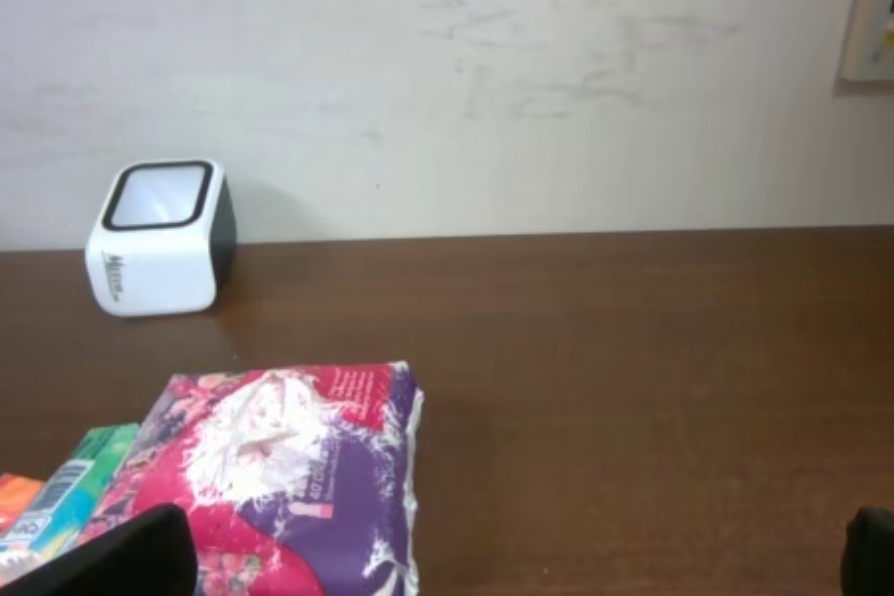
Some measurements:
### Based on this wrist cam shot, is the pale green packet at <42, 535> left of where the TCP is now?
yes

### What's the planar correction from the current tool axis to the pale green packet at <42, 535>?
182 mm to the left, then 112 mm down

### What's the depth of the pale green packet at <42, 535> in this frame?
247 mm

